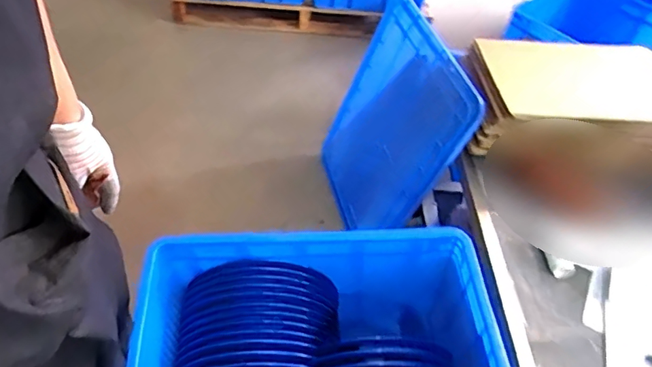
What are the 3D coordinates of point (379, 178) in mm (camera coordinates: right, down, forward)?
(139, -13, 1298)

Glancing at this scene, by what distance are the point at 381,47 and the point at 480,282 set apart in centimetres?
75.3

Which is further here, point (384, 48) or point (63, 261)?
point (384, 48)

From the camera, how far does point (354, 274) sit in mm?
971

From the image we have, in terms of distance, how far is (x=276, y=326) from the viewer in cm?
88.0

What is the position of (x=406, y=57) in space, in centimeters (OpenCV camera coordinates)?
(19.7, -31.0, 123.0)

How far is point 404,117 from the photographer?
48.23 inches

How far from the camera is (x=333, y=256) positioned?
0.94m

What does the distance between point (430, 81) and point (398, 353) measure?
2.040ft

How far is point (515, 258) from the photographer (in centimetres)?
93.0

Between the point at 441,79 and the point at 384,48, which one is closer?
the point at 441,79

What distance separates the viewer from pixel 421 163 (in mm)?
1158

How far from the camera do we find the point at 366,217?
1.37m

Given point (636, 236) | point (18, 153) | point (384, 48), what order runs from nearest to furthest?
point (18, 153) → point (636, 236) → point (384, 48)

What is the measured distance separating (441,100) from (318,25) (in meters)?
1.17

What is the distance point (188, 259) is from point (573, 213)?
2.624 feet

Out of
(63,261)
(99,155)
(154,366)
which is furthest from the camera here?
(154,366)

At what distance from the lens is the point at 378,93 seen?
1325mm

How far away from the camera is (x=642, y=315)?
84.2cm

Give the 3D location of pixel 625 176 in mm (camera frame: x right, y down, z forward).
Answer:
(605, -14, 1018)

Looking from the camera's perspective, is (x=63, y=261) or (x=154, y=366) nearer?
(x=63, y=261)

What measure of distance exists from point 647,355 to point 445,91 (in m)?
0.62

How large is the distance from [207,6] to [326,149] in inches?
36.63
